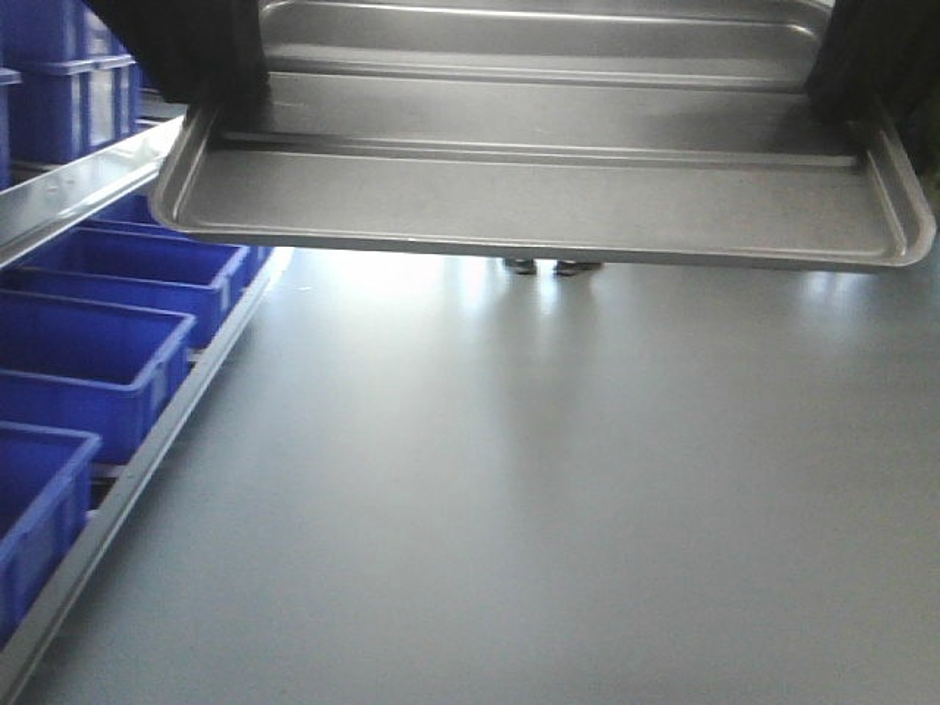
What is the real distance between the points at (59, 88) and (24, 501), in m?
0.665
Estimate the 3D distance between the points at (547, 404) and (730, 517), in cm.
64.7
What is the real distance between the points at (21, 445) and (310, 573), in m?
0.550
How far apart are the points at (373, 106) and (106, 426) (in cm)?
128.0
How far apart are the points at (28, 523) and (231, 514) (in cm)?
46.4
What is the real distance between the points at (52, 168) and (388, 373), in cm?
118.8
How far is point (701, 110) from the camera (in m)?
0.266
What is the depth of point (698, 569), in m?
1.395
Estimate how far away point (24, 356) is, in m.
1.658
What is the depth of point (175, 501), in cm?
163.6
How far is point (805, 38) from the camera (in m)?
0.294
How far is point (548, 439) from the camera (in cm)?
183.8
